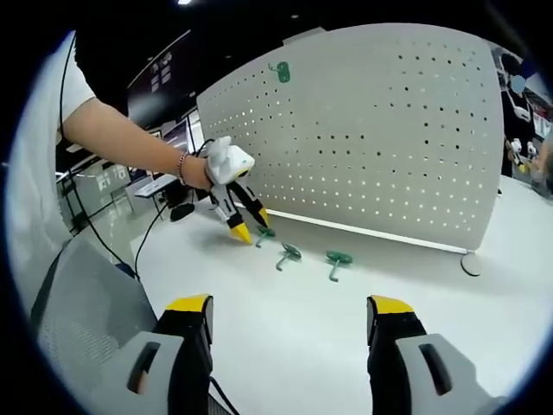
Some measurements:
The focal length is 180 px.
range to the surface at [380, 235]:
12 inches
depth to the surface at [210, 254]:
14 inches
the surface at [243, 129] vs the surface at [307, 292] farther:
the surface at [243, 129]
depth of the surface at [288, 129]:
13 inches
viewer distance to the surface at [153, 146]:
10 inches
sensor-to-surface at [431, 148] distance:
8 inches
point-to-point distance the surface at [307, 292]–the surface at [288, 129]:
11 inches
